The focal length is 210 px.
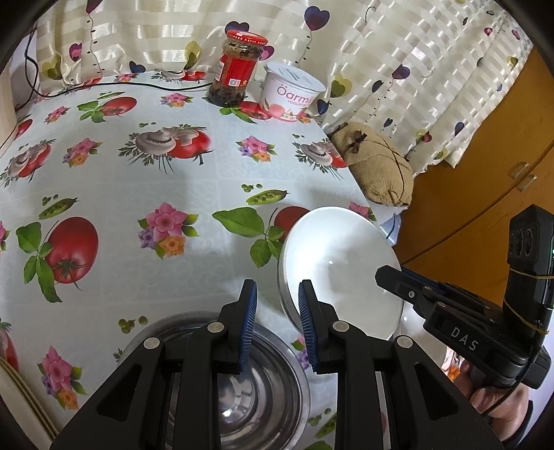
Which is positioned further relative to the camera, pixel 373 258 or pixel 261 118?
pixel 261 118

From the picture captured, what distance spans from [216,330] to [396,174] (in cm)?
60.1

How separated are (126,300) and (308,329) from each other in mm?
143

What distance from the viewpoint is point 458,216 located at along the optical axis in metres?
0.619

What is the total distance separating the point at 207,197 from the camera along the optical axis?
21.1 cm

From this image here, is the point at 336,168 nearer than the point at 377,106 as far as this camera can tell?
Yes

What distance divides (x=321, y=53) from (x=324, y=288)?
454 mm

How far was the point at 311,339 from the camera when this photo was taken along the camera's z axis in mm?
80

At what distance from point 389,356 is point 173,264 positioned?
16.7 cm

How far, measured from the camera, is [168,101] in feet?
0.890

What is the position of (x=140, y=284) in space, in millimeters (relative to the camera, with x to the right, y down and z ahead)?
(-110, 43, 146)

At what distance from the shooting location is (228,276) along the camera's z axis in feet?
0.591

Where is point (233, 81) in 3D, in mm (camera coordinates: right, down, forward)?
(-65, -237, 269)

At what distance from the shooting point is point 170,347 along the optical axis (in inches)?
2.62

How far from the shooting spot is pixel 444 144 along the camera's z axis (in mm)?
541

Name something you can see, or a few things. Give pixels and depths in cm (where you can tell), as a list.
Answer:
- black cable [114,83]
- yoghurt tub [293,92]: 29.6 cm
- white bowl [343,267]: 18.2 cm
- red-lidded jar [235,69]: 25.1 cm
- flowered tablecloth [139,180]: 18.8 cm
- steel bowl [249,398]: 13.3 cm

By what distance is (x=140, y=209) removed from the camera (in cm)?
17.5

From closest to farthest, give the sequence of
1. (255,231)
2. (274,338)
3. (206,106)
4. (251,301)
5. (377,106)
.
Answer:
(251,301) → (274,338) → (255,231) → (206,106) → (377,106)
